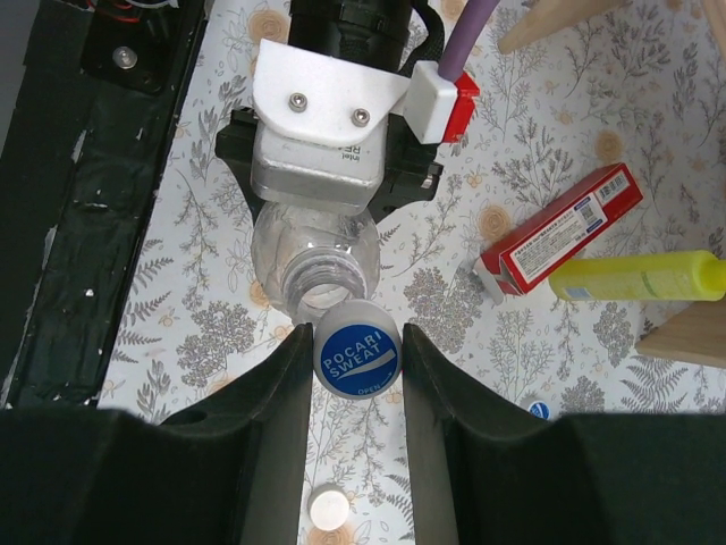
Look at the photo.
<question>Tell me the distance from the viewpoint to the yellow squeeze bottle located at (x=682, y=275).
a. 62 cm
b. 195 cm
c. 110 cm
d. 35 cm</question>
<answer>d</answer>
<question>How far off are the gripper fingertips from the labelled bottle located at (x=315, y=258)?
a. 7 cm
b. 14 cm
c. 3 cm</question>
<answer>c</answer>
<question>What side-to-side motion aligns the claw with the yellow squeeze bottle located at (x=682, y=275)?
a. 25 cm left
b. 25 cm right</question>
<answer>b</answer>
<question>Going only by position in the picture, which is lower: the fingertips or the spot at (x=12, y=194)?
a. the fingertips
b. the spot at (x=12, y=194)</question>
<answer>a</answer>
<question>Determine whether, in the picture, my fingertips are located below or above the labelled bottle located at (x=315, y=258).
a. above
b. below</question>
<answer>b</answer>
